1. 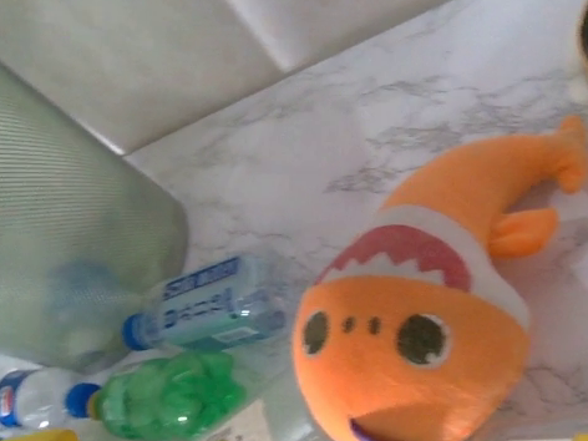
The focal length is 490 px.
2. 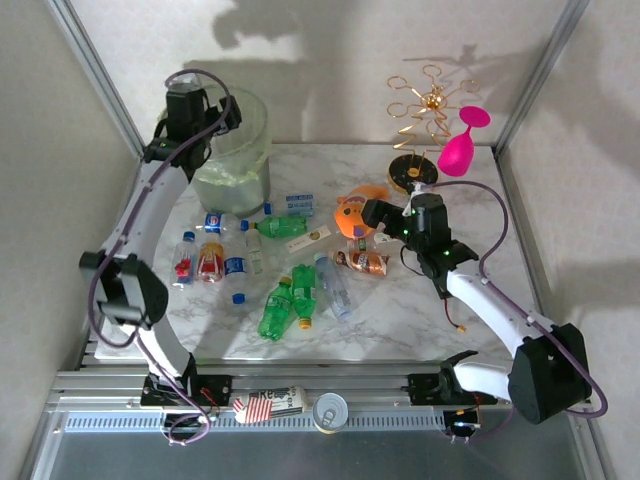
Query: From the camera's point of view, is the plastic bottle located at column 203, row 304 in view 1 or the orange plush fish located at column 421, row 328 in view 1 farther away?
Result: The plastic bottle.
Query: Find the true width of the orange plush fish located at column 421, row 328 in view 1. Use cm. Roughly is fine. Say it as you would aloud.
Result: Ten centimetres.
